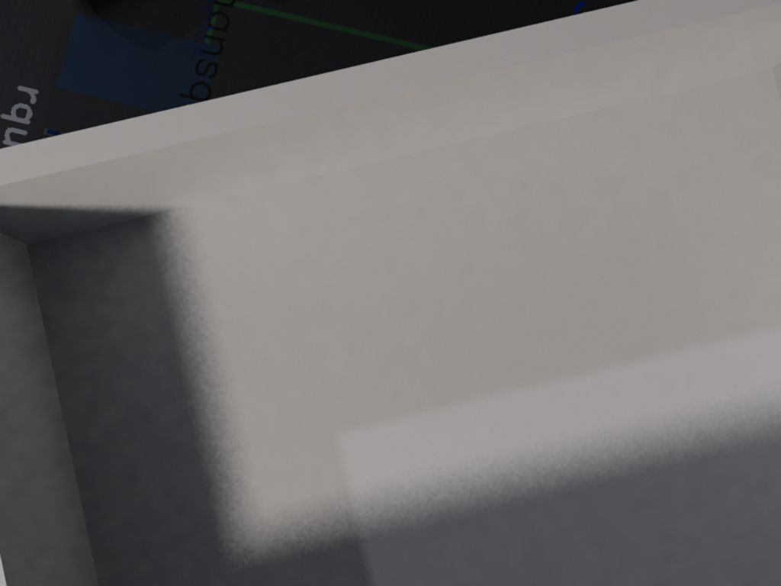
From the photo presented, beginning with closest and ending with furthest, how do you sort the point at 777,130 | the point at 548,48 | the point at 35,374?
the point at 548,48
the point at 35,374
the point at 777,130

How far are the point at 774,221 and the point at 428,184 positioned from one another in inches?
3.71

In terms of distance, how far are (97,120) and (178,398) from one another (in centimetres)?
8.0

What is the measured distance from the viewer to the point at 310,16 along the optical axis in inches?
12.56

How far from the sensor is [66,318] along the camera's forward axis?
1.012 ft

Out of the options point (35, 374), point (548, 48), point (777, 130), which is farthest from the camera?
point (777, 130)

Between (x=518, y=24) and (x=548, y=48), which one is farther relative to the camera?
(x=518, y=24)

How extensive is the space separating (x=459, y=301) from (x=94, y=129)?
11.0 cm

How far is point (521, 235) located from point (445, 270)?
23 mm

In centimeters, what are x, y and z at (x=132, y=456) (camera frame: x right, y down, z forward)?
(-6.8, 4.3, 30.5)

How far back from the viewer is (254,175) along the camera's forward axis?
293 millimetres

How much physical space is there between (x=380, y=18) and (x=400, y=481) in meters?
0.127

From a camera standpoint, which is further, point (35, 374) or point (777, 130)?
point (777, 130)

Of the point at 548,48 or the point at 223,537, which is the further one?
the point at 223,537

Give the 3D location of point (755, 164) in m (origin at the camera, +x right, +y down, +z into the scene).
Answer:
(0.099, -0.035, 0.313)

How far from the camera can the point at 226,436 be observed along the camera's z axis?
1.003ft

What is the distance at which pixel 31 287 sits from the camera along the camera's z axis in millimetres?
305

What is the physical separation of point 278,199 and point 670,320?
0.363 feet

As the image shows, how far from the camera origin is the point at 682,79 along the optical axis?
11.86 inches

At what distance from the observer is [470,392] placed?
0.307 meters

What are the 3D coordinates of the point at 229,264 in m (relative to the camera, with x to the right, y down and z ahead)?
(-0.043, -0.008, 0.310)

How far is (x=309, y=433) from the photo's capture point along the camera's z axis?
306 mm

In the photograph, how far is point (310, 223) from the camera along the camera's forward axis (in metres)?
0.311
